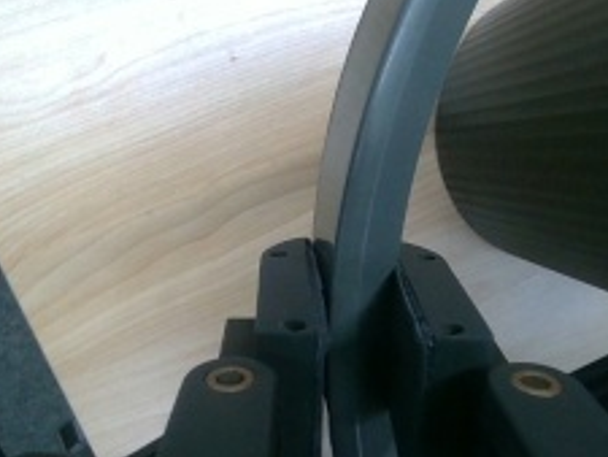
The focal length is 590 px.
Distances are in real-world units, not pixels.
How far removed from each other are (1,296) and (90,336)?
2.236 feet

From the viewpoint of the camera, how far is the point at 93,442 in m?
0.384

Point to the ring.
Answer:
(385, 171)

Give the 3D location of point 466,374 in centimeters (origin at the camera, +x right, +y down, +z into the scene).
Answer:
(2.2, 2.0, 7.8)

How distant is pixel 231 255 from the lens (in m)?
0.392

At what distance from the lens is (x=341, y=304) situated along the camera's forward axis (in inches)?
3.61

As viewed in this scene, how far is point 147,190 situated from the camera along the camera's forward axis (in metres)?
0.374

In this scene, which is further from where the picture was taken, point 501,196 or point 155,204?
point 155,204

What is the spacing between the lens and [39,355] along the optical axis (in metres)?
0.977

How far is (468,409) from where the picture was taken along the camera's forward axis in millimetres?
79

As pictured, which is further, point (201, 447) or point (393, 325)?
point (393, 325)

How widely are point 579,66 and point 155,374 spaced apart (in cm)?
30.6

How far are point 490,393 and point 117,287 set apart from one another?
0.338m

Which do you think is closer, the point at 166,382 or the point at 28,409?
the point at 166,382

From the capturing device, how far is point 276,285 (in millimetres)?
93

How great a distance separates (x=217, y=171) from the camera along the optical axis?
0.383m

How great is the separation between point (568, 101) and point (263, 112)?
189 millimetres

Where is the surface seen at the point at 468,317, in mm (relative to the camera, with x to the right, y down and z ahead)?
(23, 13, 82)
